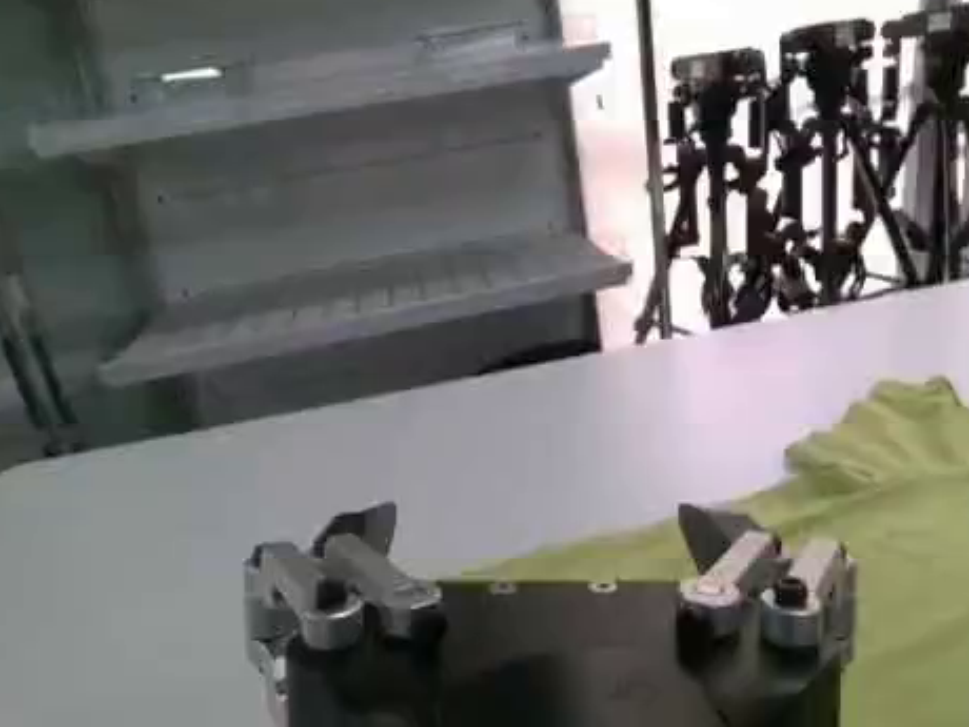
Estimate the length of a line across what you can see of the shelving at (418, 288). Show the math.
True size ≈ 86.5 cm
Edges: (128, 347), (603, 252)
Size in pixels = sqrt((603 - 128)^2 + (347 - 252)^2) = 484 px
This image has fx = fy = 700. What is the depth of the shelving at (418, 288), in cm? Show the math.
Depth = focal length * true size / size in pixels = 700 * 86.5 / 484 = 125.1 cm
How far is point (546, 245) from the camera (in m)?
1.423
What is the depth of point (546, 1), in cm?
143.1
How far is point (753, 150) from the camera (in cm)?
132.6
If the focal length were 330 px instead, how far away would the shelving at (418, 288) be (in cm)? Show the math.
Depth = focal length * true size / size in pixels = 330 * 86.5 / 484 = 59.0 cm
